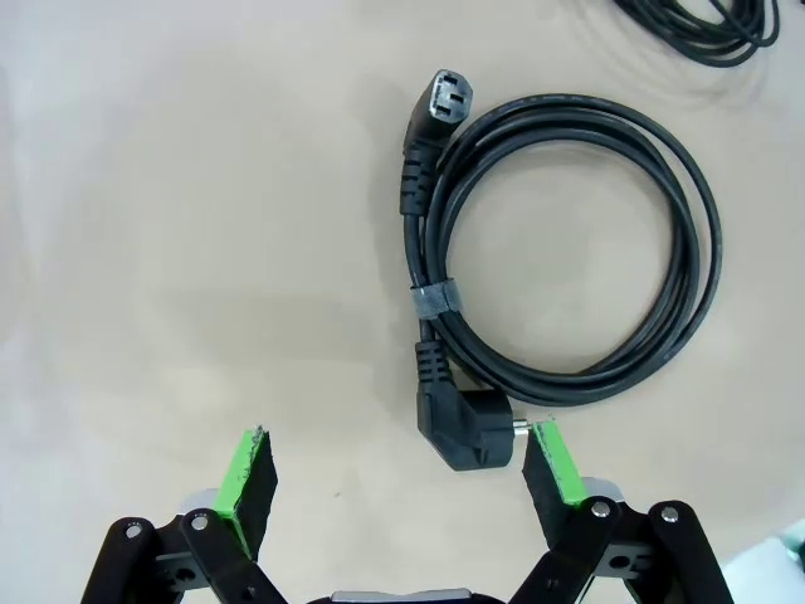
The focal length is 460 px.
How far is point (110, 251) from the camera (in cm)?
20.3
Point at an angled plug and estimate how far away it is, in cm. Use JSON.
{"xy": [468, 434], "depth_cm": 18.9}
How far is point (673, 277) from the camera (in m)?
0.203
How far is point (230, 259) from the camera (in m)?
0.205
